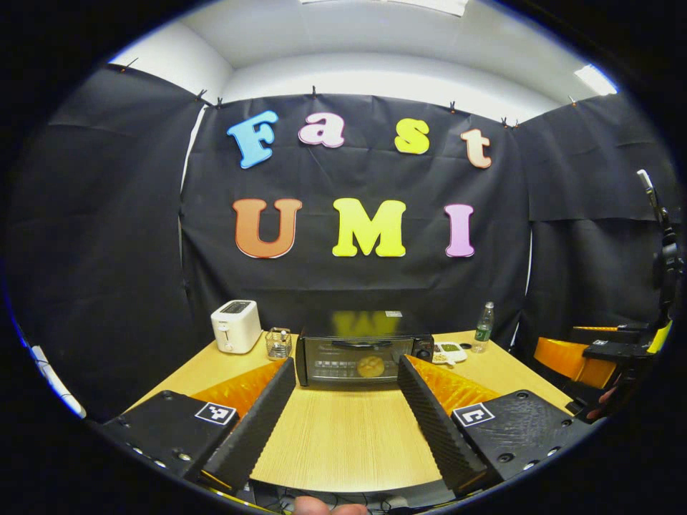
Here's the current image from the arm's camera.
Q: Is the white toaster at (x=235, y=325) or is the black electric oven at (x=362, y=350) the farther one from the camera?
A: white toaster
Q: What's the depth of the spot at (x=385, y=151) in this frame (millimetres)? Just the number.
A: 959
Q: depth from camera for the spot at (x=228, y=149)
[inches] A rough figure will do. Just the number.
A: 35
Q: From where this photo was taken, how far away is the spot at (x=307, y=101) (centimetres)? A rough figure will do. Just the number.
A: 90
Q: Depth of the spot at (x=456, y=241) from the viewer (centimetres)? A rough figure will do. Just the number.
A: 95
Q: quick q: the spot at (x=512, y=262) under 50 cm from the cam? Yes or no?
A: no
